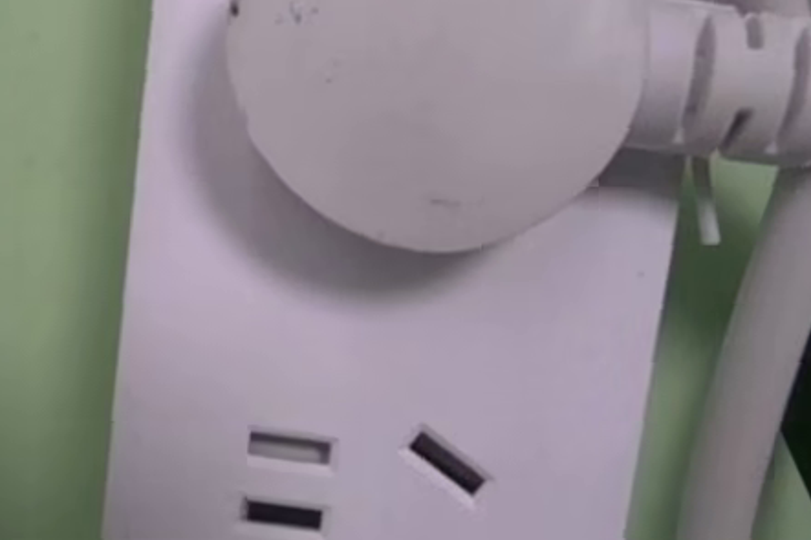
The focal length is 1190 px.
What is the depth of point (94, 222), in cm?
13.8
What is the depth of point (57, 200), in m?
0.138
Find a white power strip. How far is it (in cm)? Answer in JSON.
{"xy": [381, 398], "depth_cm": 10.6}
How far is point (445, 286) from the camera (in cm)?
10.5
